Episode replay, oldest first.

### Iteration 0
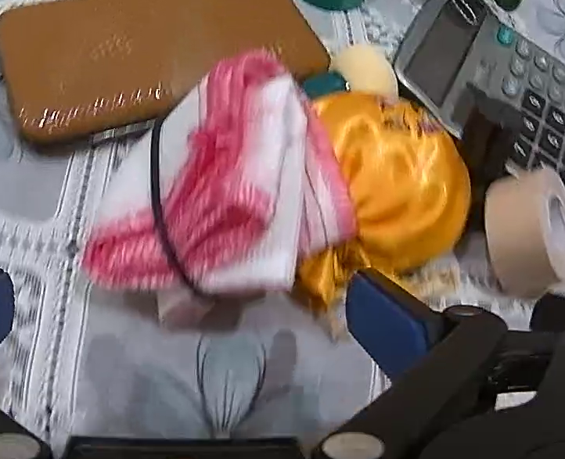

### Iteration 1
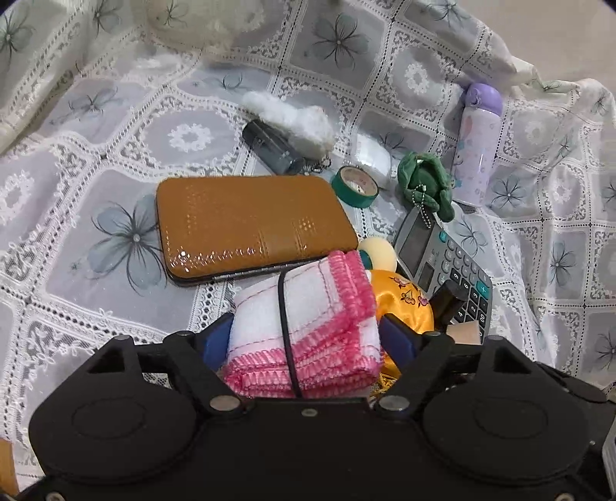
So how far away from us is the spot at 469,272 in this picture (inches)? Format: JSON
{"answer_in": 10.9}
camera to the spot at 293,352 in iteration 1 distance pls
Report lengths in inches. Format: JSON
{"answer_in": 4.0}
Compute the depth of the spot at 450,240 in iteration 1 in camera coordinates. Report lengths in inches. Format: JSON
{"answer_in": 11.4}
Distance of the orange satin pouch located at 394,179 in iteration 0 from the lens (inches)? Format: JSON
{"answer_in": 7.8}
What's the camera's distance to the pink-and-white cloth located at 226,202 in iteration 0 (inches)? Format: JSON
{"answer_in": 5.8}
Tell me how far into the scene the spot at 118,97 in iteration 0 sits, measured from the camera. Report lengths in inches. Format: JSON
{"answer_in": 8.8}
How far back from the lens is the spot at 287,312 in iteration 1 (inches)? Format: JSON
{"answer_in": 4.4}
